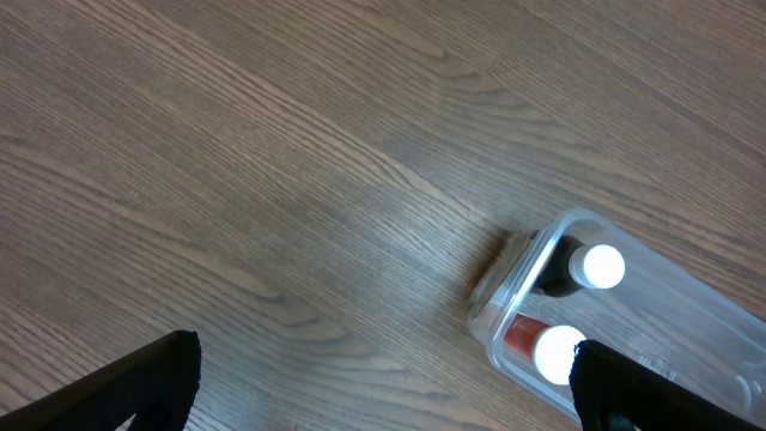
What is the separation between the fingertips and the container @ (x=661, y=317)? Tell me briefly.
=> The gap is 15.9 inches.
